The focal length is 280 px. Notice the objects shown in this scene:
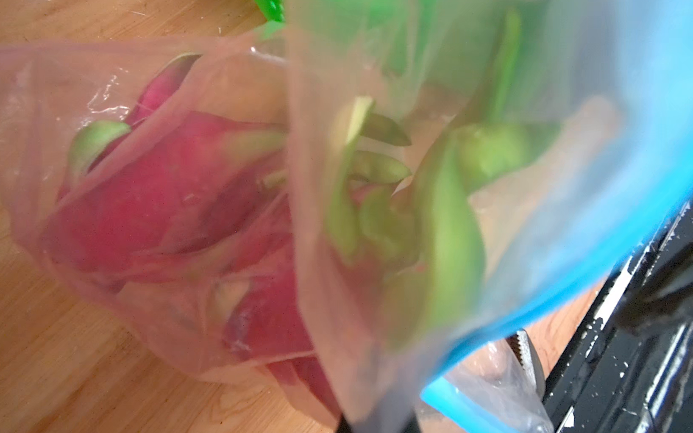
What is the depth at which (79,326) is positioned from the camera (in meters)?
0.239

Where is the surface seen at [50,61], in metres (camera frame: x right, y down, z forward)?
(-0.269, -0.135, 0.282)

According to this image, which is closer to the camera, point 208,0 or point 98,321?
point 98,321

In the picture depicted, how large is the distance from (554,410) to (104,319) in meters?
0.346

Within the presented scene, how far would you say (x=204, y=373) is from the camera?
0.747ft

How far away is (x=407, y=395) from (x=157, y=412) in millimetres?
228

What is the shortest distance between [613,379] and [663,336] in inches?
2.30

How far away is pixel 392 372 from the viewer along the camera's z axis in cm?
8.2

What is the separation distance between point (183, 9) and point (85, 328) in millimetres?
278

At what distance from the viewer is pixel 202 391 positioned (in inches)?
8.92

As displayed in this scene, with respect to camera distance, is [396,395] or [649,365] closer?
[396,395]

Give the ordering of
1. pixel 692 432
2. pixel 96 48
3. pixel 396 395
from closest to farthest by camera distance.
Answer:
pixel 396 395
pixel 692 432
pixel 96 48

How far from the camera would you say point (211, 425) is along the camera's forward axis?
8.77 inches

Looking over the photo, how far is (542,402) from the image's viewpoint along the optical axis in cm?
21.3

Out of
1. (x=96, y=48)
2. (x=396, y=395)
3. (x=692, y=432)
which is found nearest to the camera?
(x=396, y=395)

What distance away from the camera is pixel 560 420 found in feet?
0.695

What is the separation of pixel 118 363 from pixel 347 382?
218 mm

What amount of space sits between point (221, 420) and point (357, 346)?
175 millimetres

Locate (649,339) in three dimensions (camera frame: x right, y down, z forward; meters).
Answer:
(0.250, 0.096, 0.218)

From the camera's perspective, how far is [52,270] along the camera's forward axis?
246 mm

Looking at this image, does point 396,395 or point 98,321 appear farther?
point 98,321

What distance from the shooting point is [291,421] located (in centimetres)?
22.0

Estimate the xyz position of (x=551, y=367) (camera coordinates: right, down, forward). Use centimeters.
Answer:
(16.2, 11.1, 21.7)
